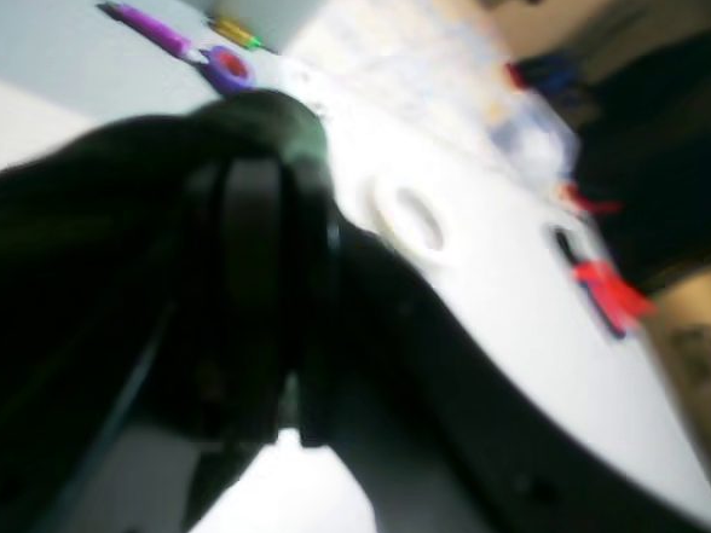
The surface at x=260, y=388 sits 0.101 m from the camera.
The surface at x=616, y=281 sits 0.971 m from the camera.
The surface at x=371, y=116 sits 0.784 m from the camera.
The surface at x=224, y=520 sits 0.365 m from the camera.
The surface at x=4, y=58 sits 0.443 m from the camera.
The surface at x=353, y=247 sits 0.096 m from the camera.
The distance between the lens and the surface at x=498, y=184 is 0.936 m.
